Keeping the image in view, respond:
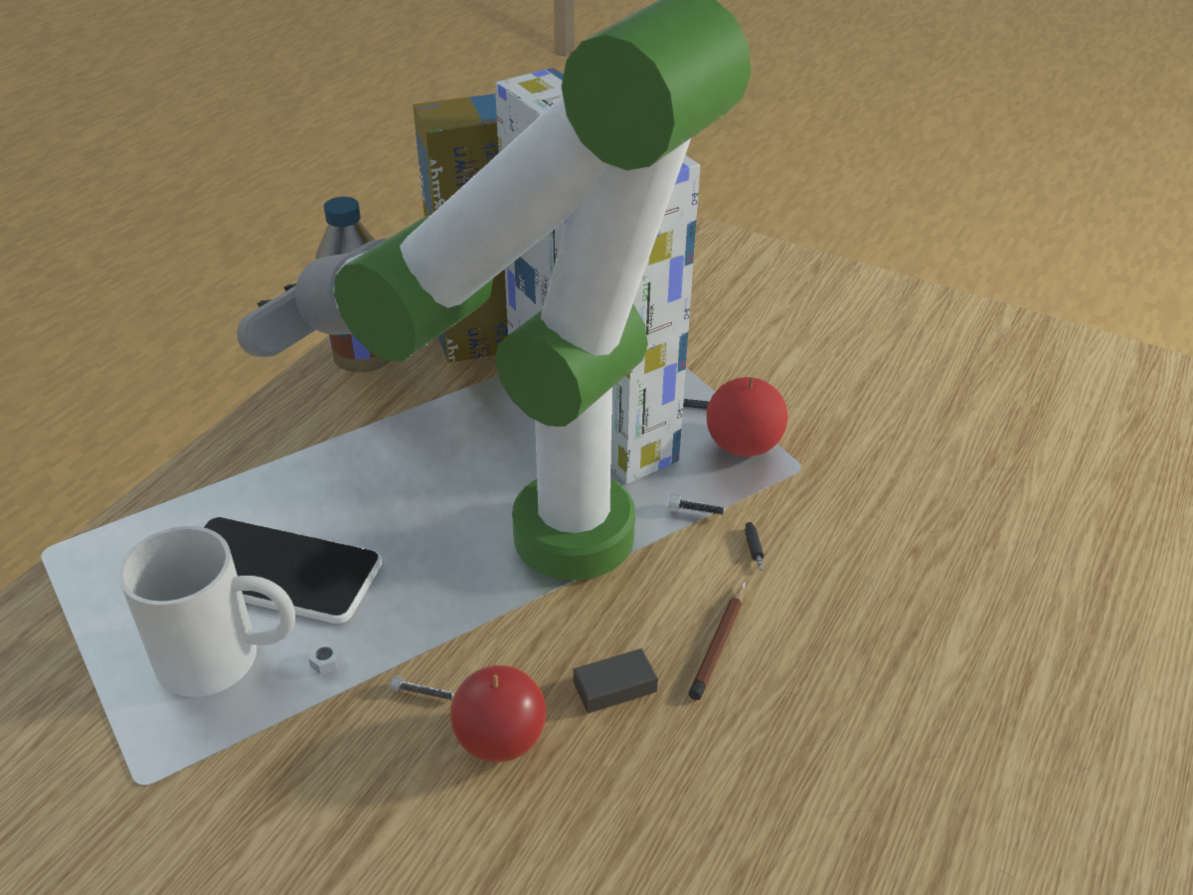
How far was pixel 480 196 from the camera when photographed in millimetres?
700

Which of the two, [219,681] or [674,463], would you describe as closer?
[219,681]

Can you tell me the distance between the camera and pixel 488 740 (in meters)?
0.733

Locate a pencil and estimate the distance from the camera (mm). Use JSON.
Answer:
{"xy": [716, 645], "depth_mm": 832}

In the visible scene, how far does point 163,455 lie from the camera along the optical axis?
219.5cm

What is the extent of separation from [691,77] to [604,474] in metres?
0.334

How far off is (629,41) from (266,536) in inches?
19.87

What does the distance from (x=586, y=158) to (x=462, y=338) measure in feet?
1.485

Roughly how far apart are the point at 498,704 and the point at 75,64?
3.476m

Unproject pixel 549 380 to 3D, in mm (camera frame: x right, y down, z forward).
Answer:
(-31, -44, 770)

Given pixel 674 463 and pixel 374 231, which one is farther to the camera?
pixel 374 231

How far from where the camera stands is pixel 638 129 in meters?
0.614

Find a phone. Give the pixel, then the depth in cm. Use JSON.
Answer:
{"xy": [300, 568], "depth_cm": 88.5}

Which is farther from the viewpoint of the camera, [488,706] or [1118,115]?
[1118,115]

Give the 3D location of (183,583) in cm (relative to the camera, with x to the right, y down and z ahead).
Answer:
(-29.2, 9.6, 82.3)

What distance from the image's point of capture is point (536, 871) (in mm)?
709

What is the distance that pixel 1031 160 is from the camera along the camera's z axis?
312.2 centimetres

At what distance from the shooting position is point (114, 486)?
213.0 centimetres

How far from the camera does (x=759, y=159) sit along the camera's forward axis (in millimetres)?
3116
